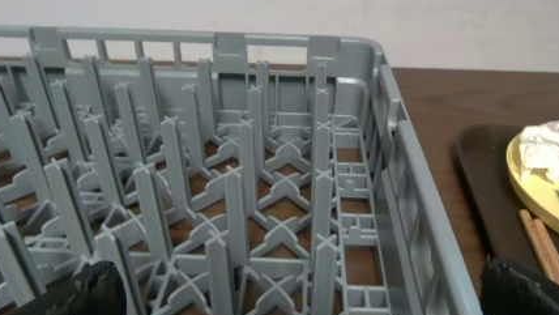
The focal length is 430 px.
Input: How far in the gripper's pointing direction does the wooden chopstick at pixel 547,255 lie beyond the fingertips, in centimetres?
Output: About 17 centimetres
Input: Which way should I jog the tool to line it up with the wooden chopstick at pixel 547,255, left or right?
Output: Right
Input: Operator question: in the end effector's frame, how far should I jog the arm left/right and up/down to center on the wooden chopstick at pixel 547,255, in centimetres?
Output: 18 centimetres right; 14 centimetres down
